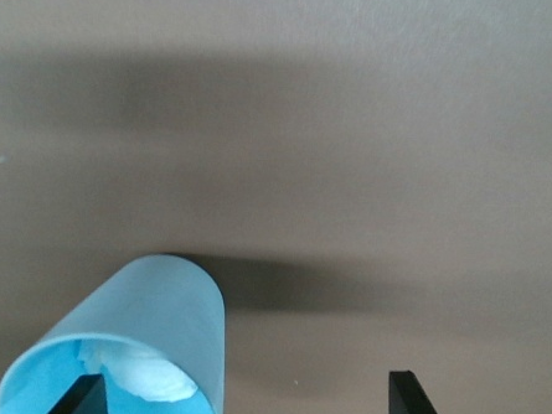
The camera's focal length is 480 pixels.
How far would I have to move to get from point column 413, row 270 to point column 155, row 403 in a straight line in centimetres?
~12.9 centimeters
How much farther away does point column 413, row 270 sit than point column 542, row 61 in centimetres?
~3.3 centimeters
What's the depth to point column 220, row 42 in centimetres?
~19.4 centimeters
What distance separates point column 41, row 99 from point column 220, row 42 in centimetres?
~8.1 centimeters
How far off is point column 169, row 182 from whoever took this picture in centimetres?
~21.4 centimeters
Find the depth of point column 41, row 99. Report lengths in centimetres.
~20.4 centimeters
I'm checking: point column 155, row 403 further than 40 centimeters from the camera? (Y/N)
N
